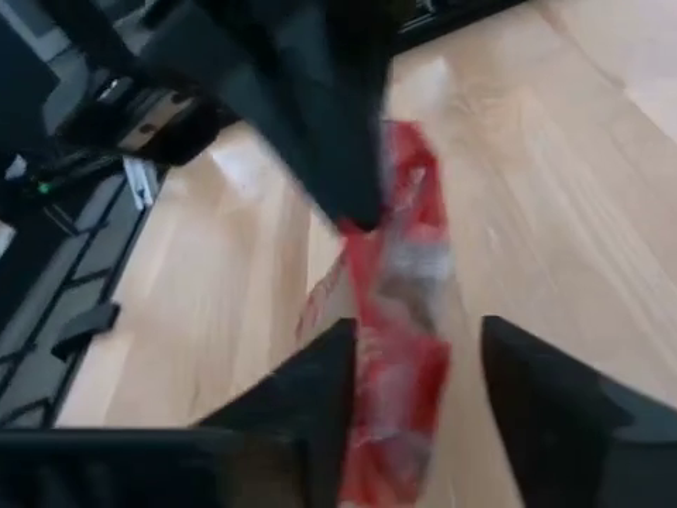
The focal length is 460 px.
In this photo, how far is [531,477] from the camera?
0.08 meters

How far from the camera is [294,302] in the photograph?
11.38 inches

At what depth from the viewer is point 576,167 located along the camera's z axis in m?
0.26

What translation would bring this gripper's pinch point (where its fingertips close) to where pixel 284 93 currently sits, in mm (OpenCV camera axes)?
(-34, -64, 21)

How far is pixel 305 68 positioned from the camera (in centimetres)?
12.2

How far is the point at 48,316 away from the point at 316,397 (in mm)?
2459

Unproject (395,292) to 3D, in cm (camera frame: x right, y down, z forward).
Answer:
(1.4, 1.0, 11.3)

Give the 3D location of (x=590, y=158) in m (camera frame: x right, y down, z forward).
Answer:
(0.152, -0.057, 0.263)

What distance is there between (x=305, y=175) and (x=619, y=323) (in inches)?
6.16

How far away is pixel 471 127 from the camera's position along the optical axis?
336mm

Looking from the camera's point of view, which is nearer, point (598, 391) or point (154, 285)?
point (598, 391)

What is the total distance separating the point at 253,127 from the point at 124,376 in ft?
0.80

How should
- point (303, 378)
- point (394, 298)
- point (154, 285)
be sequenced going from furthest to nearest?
point (154, 285)
point (394, 298)
point (303, 378)

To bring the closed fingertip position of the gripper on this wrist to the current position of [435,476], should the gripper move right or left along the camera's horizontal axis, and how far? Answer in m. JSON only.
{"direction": "right", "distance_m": 0.021}

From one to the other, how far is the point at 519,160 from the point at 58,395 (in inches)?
13.83

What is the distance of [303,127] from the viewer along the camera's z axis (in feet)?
0.41

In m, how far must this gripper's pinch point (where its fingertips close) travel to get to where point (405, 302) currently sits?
0.009

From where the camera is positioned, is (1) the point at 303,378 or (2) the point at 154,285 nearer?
(1) the point at 303,378

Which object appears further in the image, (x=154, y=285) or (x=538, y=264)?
(x=154, y=285)

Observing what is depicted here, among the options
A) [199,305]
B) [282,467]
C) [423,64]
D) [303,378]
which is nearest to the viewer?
[282,467]

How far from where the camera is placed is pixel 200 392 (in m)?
0.27

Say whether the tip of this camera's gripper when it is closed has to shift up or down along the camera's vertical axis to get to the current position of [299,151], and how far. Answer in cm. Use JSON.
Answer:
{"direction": "up", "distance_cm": 4.7}

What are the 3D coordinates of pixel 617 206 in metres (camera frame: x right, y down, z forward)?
(0.148, -0.025, 0.232)

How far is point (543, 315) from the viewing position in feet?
0.69

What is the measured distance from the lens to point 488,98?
0.35m

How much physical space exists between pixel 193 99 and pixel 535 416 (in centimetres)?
16.0

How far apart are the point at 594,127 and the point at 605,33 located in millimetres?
126
